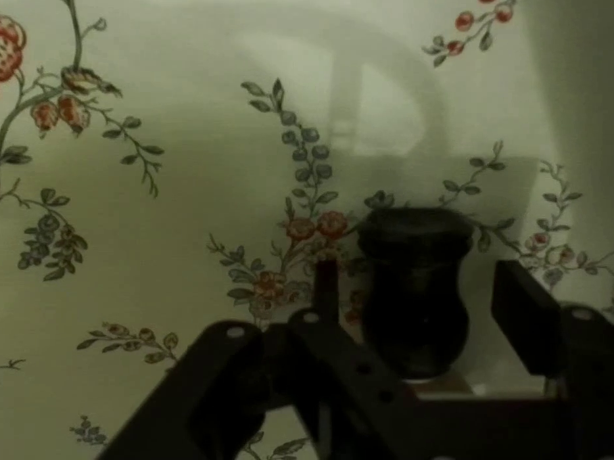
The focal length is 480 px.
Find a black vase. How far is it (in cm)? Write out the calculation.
Position in the image: (415, 296)
Edges: (415, 207), (415, 379)
Size in the image = 379 - 207 = 172 px
Actual size: about 5.9 cm
Distance from the camera = focal length * actual size / size in the image = 480 * 5.9 / 172 = 16.5 cm
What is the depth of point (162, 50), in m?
0.140
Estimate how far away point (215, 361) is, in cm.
10.4
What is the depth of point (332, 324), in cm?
12.0
